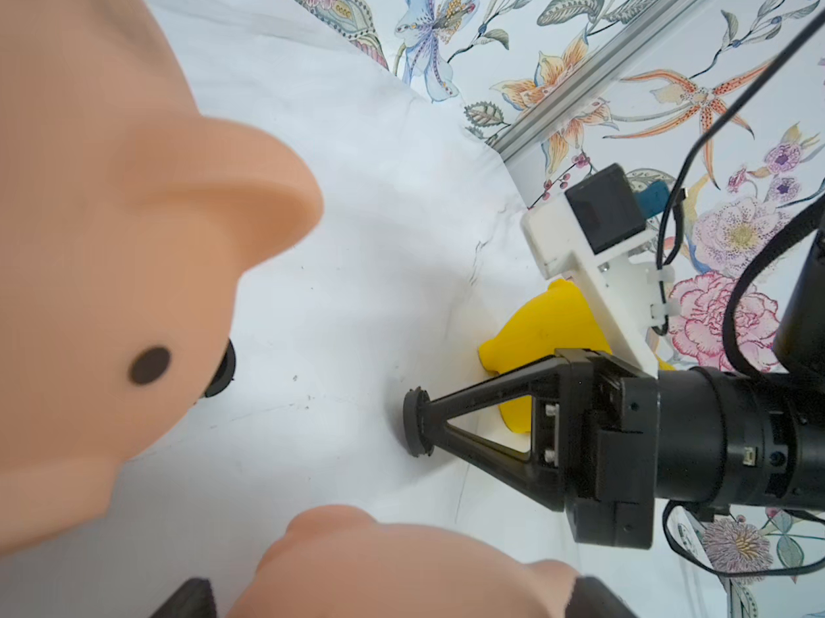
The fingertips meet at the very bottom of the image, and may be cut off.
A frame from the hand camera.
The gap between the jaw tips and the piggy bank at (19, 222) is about 0.090 metres.
